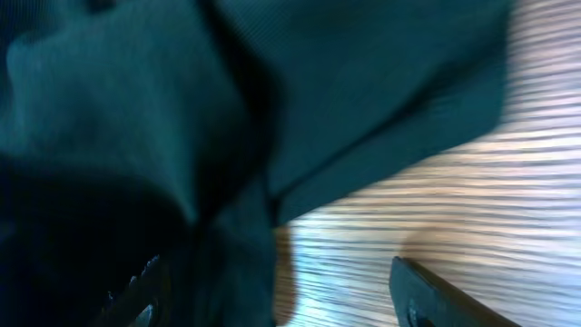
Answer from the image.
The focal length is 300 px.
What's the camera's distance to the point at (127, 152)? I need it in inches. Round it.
Approximately 5 in.
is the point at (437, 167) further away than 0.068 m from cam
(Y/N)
Y
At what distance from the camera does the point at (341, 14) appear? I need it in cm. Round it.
That's 8 cm.
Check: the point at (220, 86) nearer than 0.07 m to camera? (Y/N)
N
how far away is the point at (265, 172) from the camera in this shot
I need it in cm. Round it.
Estimated at 11 cm.
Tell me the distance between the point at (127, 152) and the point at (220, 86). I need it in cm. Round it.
Roughly 5 cm.
